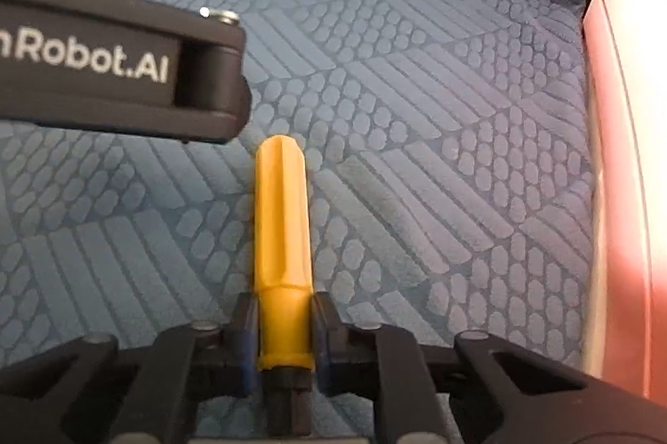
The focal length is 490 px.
Prompt: Width across the yellow tool handle, please. A rough figure will do.
Response: 16 mm

Prompt: How far away from the viewer does the yellow tool handle sit? A rough figure will do.
Response: 155 mm

